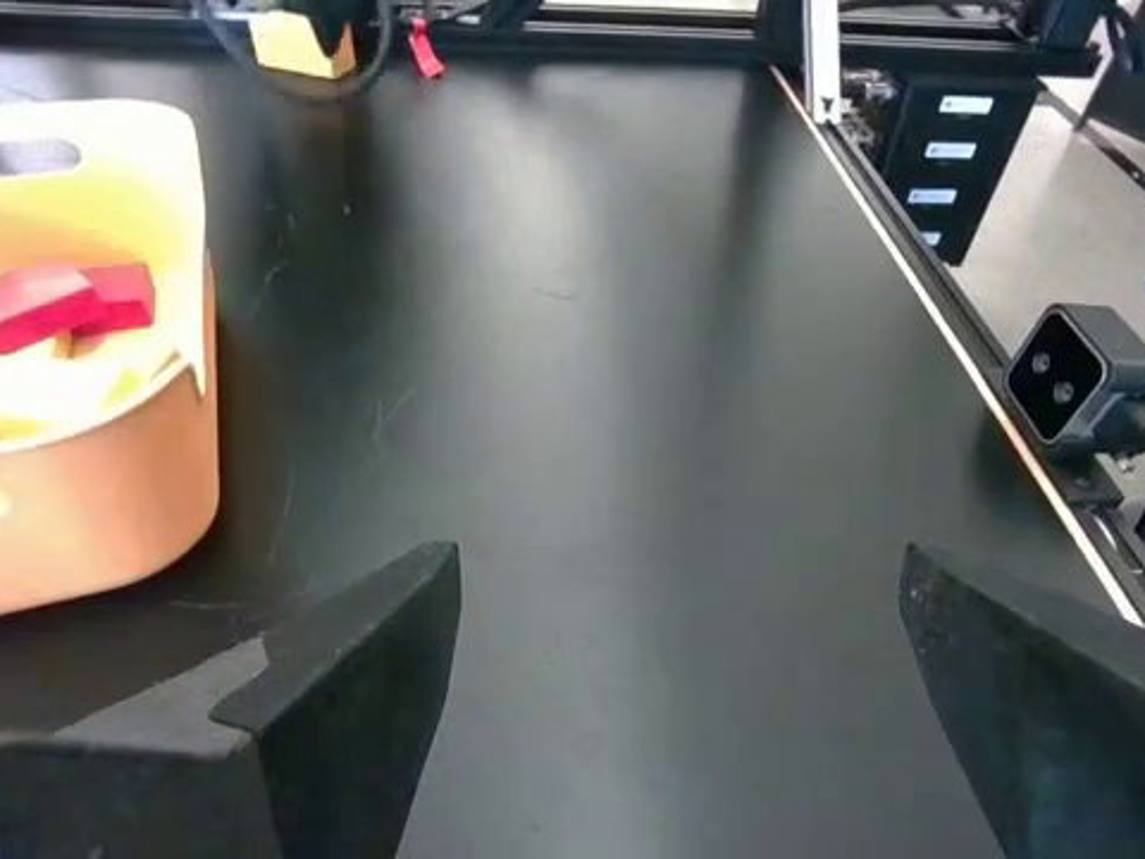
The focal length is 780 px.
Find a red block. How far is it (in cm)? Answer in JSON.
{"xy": [27, 306], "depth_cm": 29.4}
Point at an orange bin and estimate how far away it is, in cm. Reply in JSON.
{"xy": [108, 485], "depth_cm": 20.3}
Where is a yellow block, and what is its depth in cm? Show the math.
Location: (282, 34)
Edges: (251, 35), (354, 54)
Apparent span = sqrt((354 - 251)**2 + (54 - 35)**2) = 105 px
Real span ~ 7.6 cm
Depth = focal length * real span / apparent span = 780 * 7.6 / 105 = 56.5 cm
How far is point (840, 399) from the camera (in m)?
0.336
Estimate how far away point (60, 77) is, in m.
0.503
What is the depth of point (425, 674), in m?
0.091
